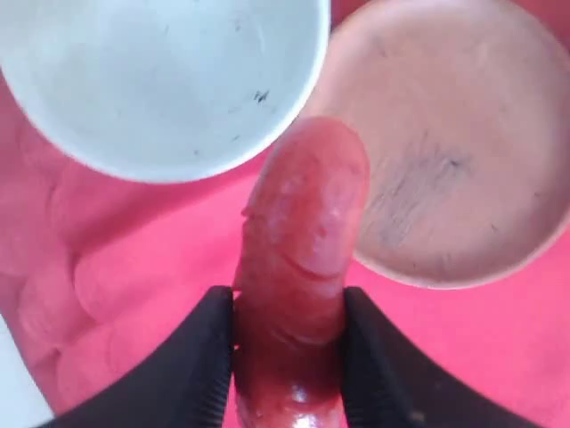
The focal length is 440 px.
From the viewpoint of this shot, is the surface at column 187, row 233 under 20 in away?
yes

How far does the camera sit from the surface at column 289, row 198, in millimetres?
about 99 mm

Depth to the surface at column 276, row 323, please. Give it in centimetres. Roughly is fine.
about 10 cm

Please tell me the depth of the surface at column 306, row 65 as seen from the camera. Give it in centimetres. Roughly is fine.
about 18 cm

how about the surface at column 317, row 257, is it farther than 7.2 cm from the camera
yes

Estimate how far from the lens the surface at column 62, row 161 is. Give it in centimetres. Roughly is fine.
about 22 cm

